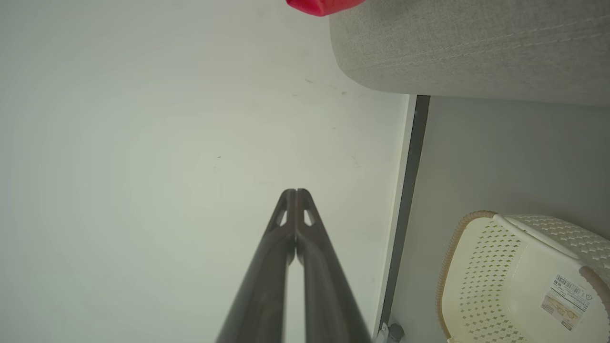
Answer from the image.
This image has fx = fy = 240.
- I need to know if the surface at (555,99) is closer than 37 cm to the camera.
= Yep
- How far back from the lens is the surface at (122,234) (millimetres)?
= 657
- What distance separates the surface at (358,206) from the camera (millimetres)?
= 762
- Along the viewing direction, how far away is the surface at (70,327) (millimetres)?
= 748
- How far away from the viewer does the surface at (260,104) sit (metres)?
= 0.594
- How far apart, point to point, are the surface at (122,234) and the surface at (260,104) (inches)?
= 21.5
